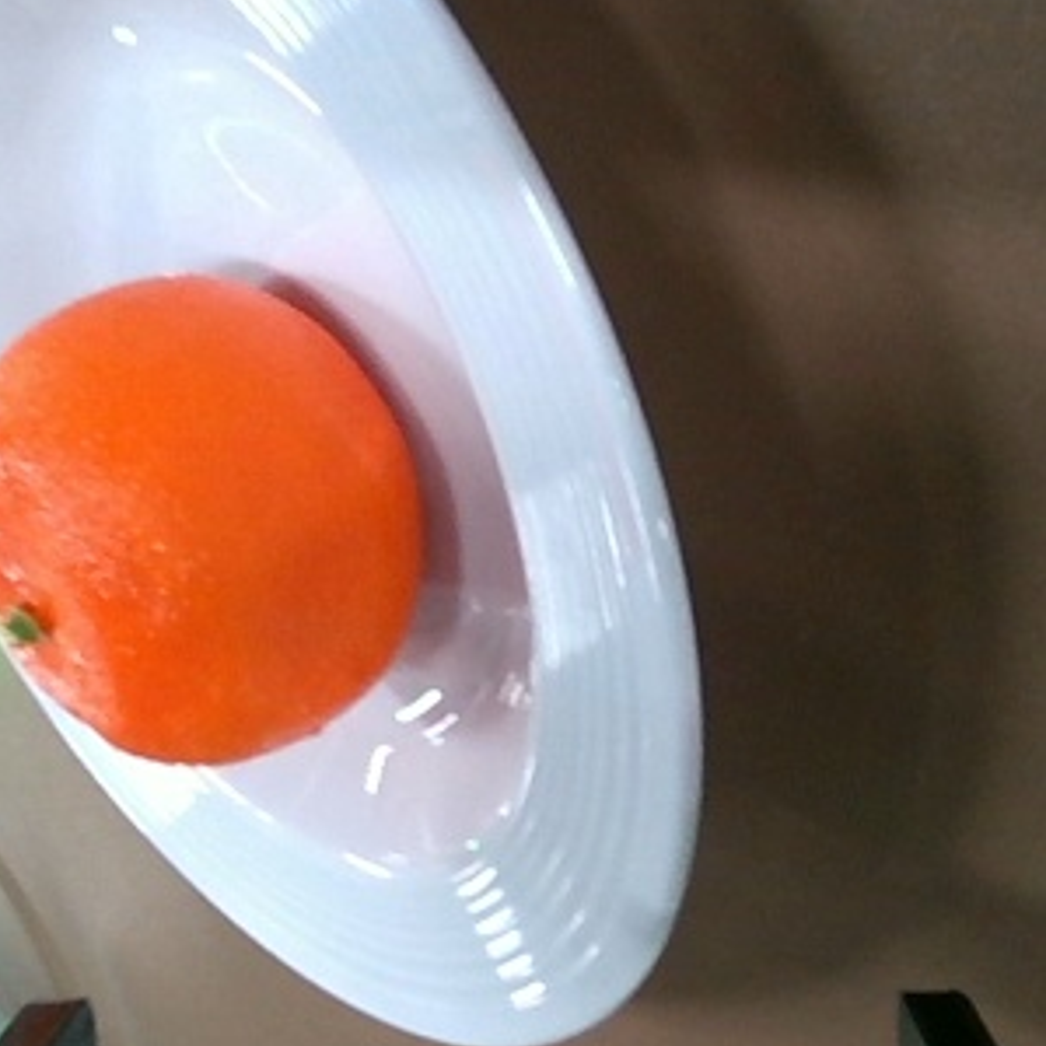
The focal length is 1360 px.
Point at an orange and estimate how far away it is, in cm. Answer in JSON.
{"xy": [183, 467], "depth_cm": 18.2}
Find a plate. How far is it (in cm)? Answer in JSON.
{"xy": [99, 36], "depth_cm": 20.5}
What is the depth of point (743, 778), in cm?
20.1
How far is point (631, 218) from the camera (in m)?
0.169
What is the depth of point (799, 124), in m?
0.146
